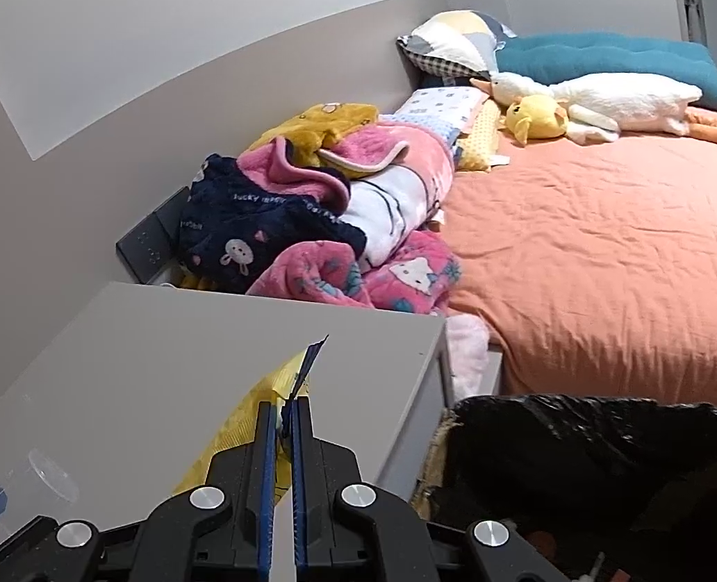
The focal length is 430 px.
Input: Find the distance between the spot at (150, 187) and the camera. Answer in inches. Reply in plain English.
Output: From where the picture was taken, the spot at (150, 187) is about 24.4 inches away.
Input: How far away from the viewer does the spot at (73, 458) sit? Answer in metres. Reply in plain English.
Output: The camera is separated from the spot at (73, 458) by 0.302 metres.
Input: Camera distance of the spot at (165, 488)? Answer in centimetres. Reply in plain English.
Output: The distance from the camera to the spot at (165, 488) is 26.5 centimetres.
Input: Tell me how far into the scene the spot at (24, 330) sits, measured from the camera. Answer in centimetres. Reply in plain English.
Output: The distance from the camera to the spot at (24, 330) is 44.3 centimetres.
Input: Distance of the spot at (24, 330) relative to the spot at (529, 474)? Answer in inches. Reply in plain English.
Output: The 3D distance between the spot at (529, 474) and the spot at (24, 330) comes to 25.2 inches.
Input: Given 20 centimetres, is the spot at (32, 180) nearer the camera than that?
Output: no
